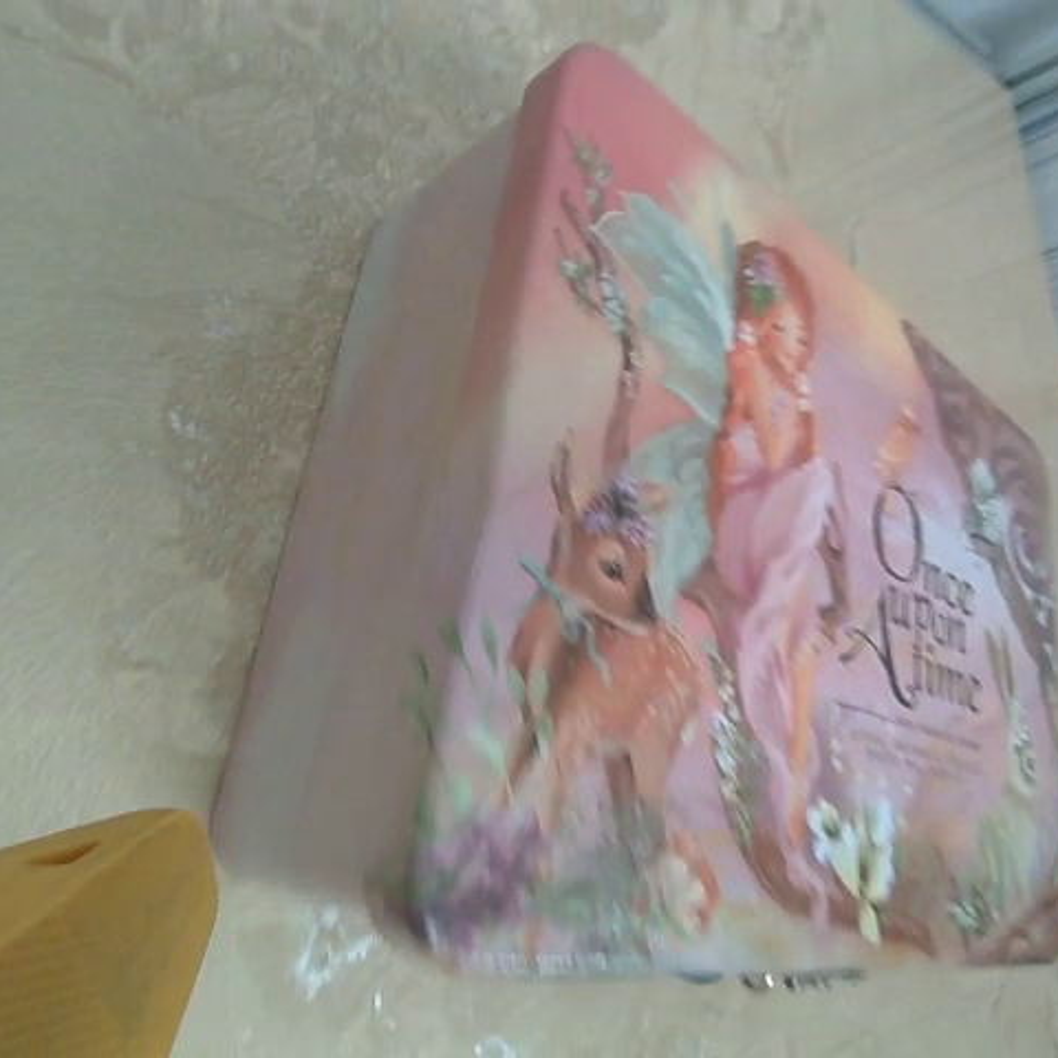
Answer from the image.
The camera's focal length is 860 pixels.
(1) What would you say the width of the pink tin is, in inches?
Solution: about 7.0 in
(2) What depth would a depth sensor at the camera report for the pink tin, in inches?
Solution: about 6.4 in
